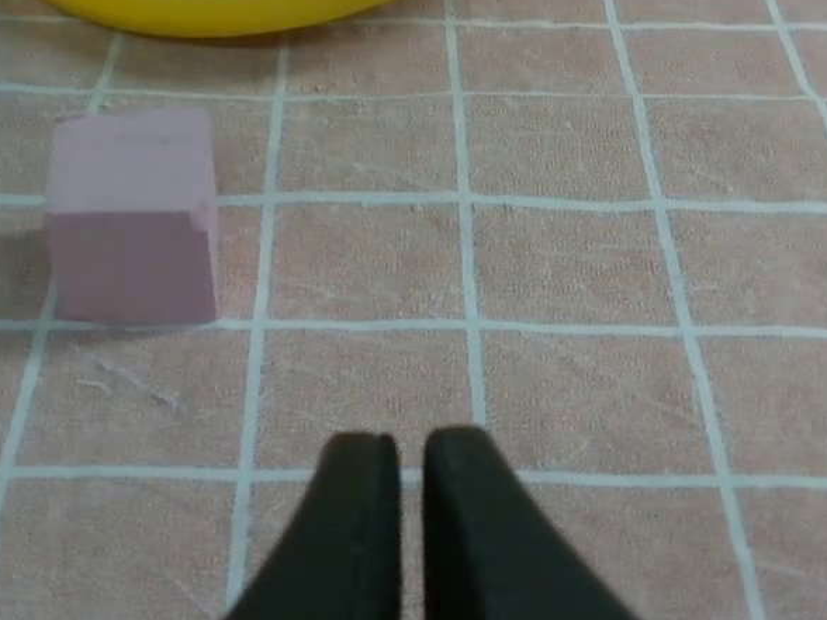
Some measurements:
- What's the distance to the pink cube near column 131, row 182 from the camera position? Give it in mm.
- About 274 mm from the camera.
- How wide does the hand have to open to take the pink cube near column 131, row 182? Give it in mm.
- Something like 36 mm.
